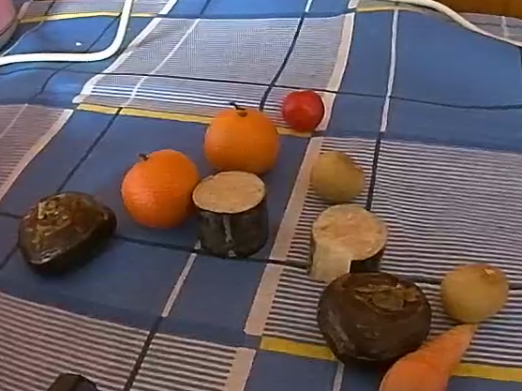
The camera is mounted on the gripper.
Q1. In a depth image where larger numbers mean farther from the camera, which would have the smaller value, the dark round fruit at column 375, row 315 or the small red fruit at column 302, row 108?
A: the dark round fruit
B: the small red fruit
A1. A

Q2. Reading the picture as a north-up map, is the small red fruit at column 302, row 108 further north than the dark round fruit at column 375, row 315?
A: no
B: yes
A2. B

